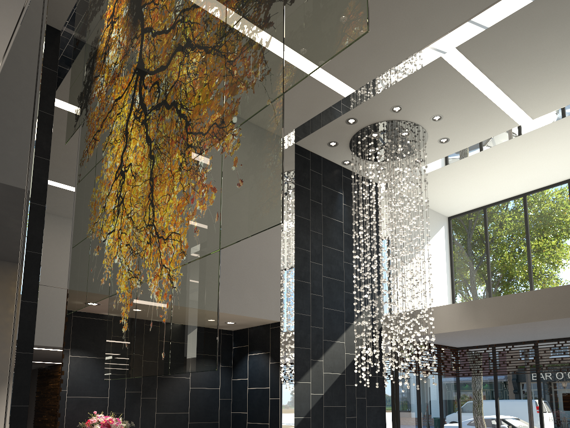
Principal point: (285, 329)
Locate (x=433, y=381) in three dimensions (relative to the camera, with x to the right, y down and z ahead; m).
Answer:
(3.18, 1.11, 10.25)

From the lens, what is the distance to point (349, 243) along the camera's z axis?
351 inches

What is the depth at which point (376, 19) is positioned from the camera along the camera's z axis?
220 inches

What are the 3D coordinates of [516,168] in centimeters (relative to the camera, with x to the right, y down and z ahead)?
(437, -304, 906)

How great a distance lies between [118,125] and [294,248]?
4.69m

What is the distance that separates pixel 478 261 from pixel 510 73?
4881mm

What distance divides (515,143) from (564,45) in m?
2.31

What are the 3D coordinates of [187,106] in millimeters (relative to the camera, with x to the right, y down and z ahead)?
(-543, -1241, 2670)

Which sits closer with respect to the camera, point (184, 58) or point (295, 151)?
point (184, 58)

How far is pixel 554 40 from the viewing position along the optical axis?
5.89 m

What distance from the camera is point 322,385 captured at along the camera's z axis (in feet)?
26.3

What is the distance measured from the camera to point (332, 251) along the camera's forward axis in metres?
8.57

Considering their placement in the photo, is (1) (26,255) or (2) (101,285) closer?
(2) (101,285)

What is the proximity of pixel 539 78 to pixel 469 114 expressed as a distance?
3.46ft

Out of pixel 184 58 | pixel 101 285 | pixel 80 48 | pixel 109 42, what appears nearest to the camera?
pixel 184 58

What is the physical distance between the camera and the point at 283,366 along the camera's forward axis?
295 inches

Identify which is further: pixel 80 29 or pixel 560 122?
pixel 560 122

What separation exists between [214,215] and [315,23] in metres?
0.91

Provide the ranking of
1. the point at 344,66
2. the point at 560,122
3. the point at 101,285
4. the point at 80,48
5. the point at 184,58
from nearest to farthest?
1. the point at 184,58
2. the point at 101,285
3. the point at 80,48
4. the point at 344,66
5. the point at 560,122

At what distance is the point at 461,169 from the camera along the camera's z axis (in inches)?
360

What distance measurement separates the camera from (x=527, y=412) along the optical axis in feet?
31.6

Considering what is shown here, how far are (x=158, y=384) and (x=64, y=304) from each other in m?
2.39

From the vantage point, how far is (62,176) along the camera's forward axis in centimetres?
560
